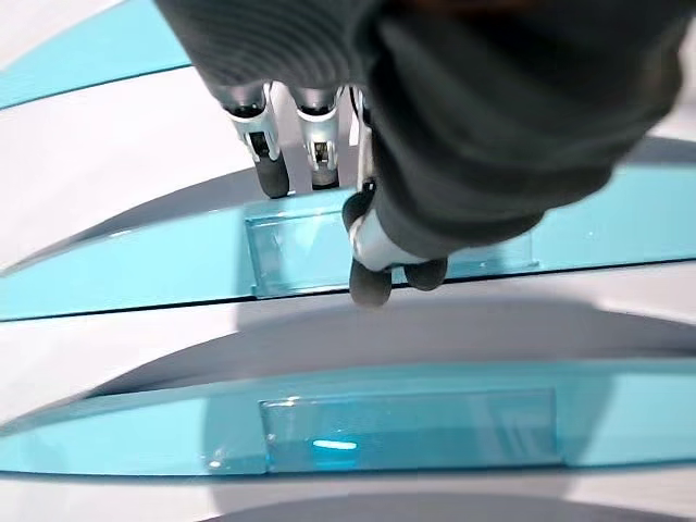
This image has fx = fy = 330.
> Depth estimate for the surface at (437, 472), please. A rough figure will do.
Roughly 91 mm.
